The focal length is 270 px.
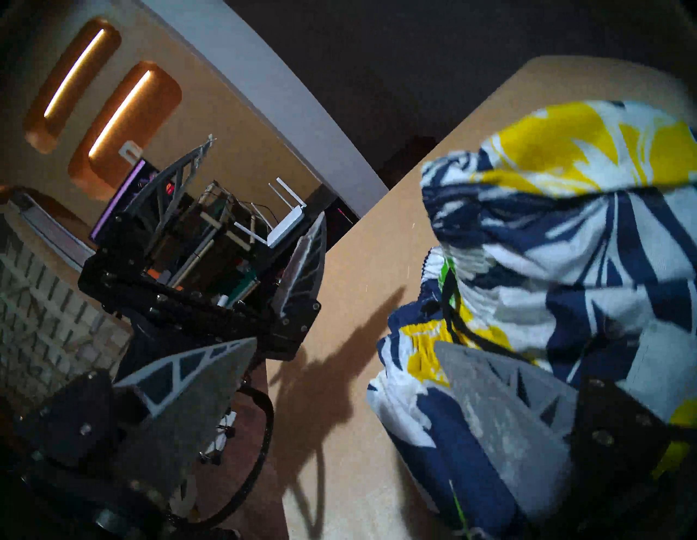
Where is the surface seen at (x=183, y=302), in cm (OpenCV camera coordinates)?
(-10.1, 2.2, 15.9)

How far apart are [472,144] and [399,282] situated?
20.5 centimetres

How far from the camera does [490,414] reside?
0.232ft

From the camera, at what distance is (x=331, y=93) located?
177.2 cm

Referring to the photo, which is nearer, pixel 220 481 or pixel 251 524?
pixel 251 524

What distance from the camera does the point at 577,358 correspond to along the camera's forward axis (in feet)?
0.34

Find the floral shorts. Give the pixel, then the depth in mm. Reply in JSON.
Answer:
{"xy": [565, 244], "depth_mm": 89}

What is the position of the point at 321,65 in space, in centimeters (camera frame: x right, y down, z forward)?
(-16.0, -138.3, 165.8)

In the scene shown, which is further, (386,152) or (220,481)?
(386,152)

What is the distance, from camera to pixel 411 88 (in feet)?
5.06

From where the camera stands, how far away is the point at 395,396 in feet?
0.49

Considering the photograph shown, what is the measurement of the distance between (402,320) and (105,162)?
217.3 centimetres

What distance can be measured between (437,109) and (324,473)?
5.985 ft

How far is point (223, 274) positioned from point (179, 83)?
117.0 cm

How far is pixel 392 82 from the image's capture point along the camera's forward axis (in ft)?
5.38

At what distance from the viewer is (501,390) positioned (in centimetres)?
6.8

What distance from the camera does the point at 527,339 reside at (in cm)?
11.5

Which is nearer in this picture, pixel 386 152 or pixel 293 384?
pixel 293 384
